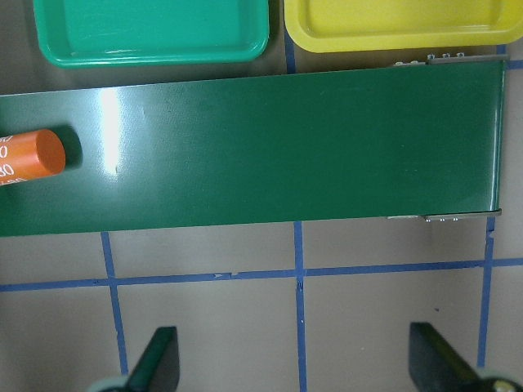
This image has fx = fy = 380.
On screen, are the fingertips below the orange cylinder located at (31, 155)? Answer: Yes.
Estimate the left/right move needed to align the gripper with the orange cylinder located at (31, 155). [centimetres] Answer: Around 23.5 cm to the left.
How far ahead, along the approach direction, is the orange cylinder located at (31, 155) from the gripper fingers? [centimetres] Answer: That'd be 21.1 cm.
